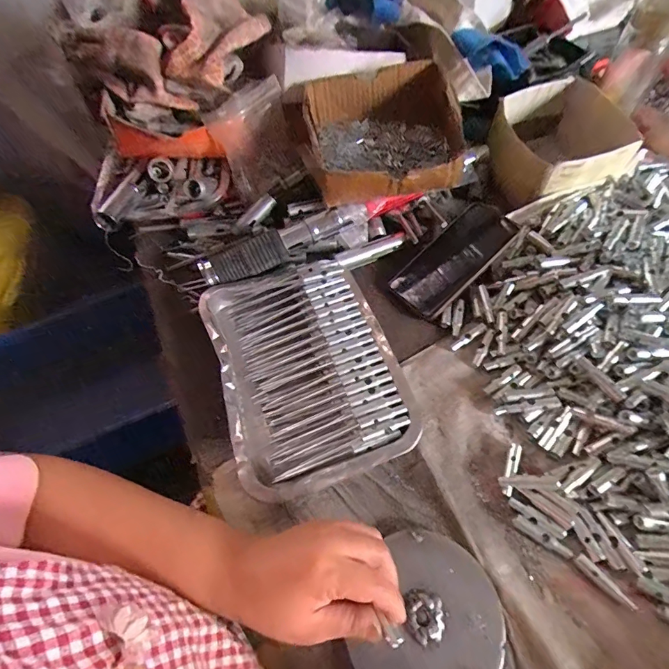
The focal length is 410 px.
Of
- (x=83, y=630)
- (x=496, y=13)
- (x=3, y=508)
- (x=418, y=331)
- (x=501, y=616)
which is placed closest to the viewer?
(x=83, y=630)

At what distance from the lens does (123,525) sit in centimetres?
31.9

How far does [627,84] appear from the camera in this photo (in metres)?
0.579

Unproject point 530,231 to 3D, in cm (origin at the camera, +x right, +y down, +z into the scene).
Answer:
(24.3, -12.7, 50.8)

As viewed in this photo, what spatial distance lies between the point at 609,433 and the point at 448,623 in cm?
23.3

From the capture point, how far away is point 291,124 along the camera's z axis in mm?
531

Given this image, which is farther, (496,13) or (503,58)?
(496,13)

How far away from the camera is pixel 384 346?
452 mm

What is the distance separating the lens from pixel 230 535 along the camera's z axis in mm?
326

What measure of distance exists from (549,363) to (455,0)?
449 mm

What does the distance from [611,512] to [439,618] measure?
18.5 cm

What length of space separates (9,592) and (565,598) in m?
0.396

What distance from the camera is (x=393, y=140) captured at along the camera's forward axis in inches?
21.13

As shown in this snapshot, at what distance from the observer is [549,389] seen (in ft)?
1.387

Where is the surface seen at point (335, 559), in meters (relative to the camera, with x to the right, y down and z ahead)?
(0.001, 0.156, 0.283)

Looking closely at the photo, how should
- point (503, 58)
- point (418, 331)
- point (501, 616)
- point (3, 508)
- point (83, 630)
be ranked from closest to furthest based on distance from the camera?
1. point (83, 630)
2. point (3, 508)
3. point (501, 616)
4. point (418, 331)
5. point (503, 58)

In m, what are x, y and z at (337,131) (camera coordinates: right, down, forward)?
(0.004, -0.270, 0.544)

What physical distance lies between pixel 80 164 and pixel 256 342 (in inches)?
29.61

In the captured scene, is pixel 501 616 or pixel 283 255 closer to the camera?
pixel 501 616

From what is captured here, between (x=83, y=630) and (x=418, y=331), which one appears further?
(x=418, y=331)

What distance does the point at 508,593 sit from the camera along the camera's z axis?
34.1 cm

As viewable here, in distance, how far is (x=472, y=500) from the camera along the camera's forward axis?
0.388 m

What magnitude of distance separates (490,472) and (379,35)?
55.4 centimetres
